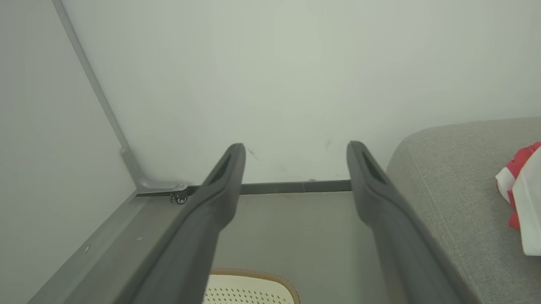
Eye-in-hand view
Query: the depth at pixel (292, 145)?
Options: 0.526 m | 1.423 m | 2.342 m | 0.865 m
Result: 0.865 m
Query: i need the depth for pixel (28, 142)
Options: 1.466 m | 0.689 m | 3.120 m
Result: 0.689 m
Query: What's the z-distance of pixel (3, 14) from the camera?
Options: 0.288 m | 0.131 m | 1.393 m | 0.634 m
Result: 0.634 m
